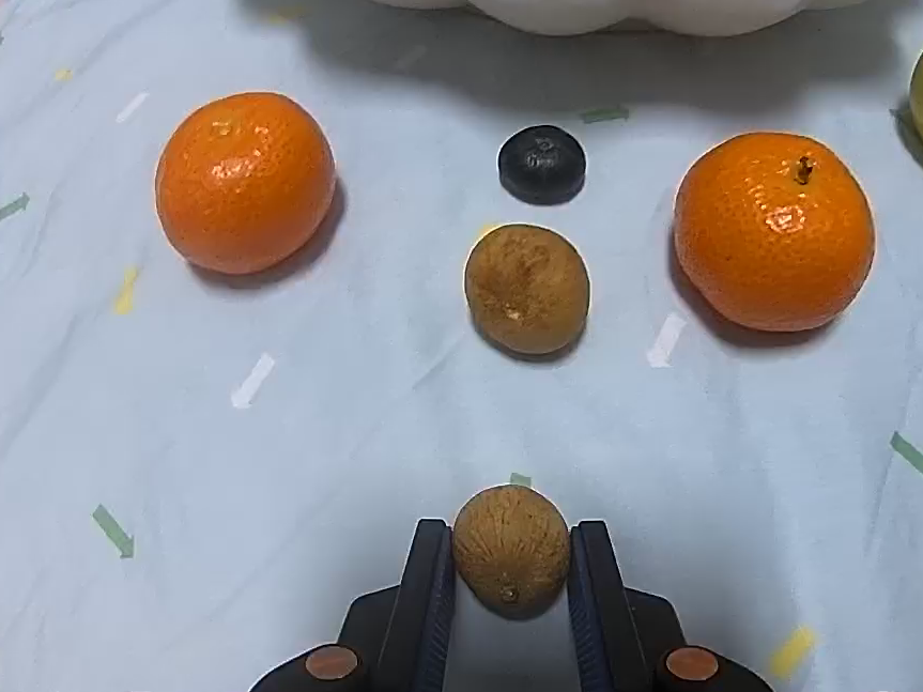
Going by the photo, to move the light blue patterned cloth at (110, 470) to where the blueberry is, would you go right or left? Right.
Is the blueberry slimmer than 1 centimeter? No.
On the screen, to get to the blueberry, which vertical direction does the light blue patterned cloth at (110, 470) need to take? Up.
